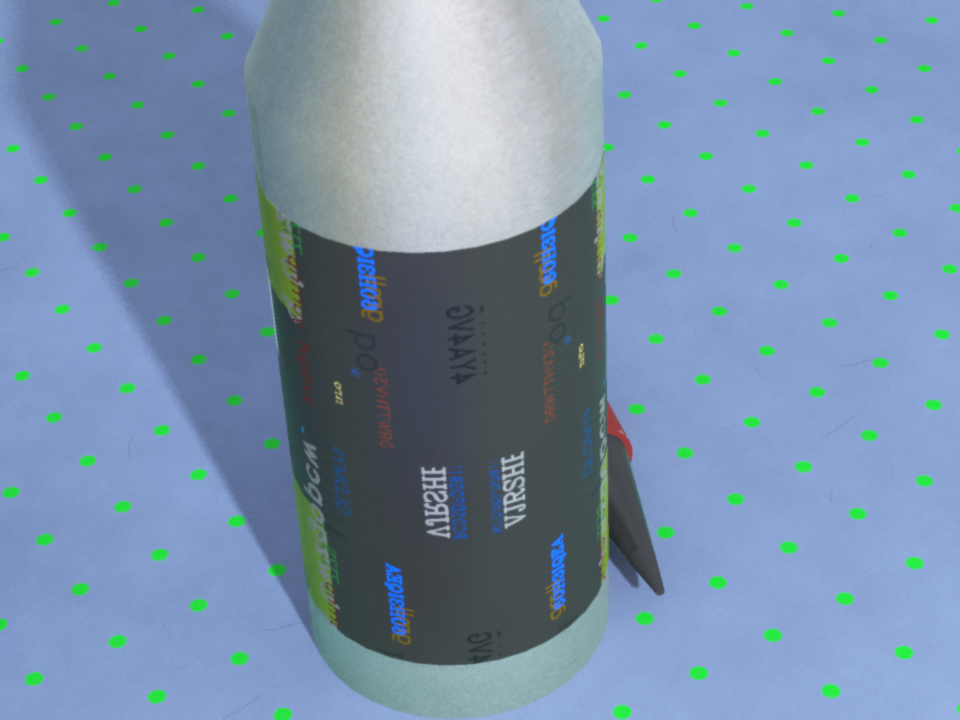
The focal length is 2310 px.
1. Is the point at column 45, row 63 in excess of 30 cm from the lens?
yes
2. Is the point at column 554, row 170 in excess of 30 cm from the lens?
yes
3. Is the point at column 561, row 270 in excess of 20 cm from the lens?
yes
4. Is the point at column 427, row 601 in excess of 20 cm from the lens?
yes
